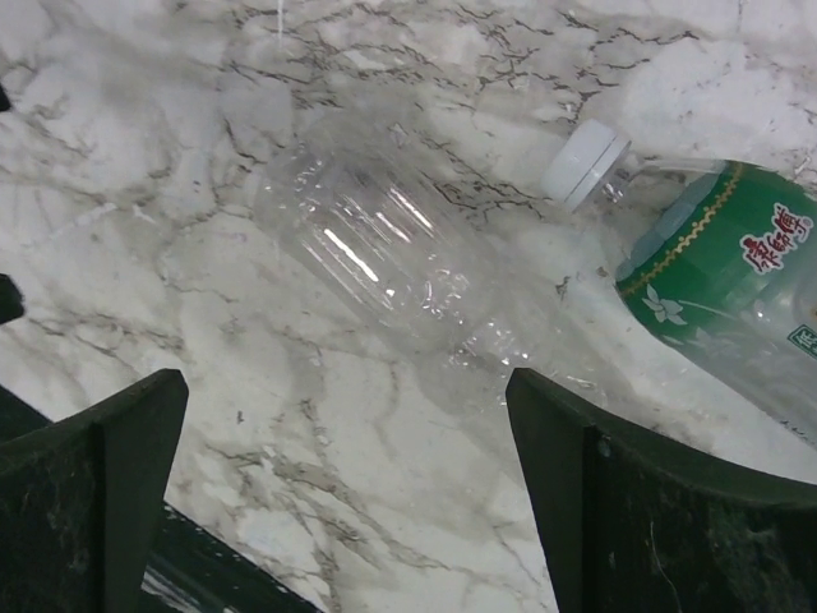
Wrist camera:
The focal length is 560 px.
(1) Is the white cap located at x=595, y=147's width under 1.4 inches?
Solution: Yep
